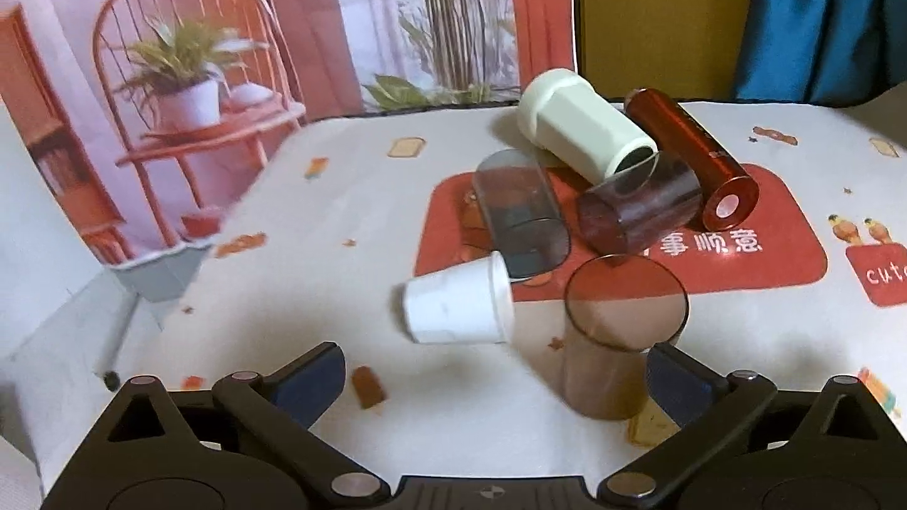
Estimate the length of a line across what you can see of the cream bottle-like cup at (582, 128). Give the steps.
True size ≈ 7.1 cm
Edge pixels: (557, 157), (607, 101)
Apparent size = √((607 − 557)² + (157 − 101)²) = 75 px
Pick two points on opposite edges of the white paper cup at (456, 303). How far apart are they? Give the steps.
True size ≈ 5.2 cm
Edge pixels: (455, 266), (459, 344)
Apparent size = √((459 − 455)² + (344 − 266)²) = 78 px
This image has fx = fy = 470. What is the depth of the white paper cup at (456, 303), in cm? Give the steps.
Distance from the camera = focal length × true size ÷ apparent size = 470 × 5.2 ÷ 78 = 31.3 cm
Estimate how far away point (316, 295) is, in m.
0.368
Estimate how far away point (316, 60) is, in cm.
68.8
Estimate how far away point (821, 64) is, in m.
0.487
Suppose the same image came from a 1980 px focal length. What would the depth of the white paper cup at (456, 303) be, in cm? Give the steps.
Distance from the camera = focal length × true size ÷ apparent size = 1980 × 5.2 ÷ 78 = 132.0 cm
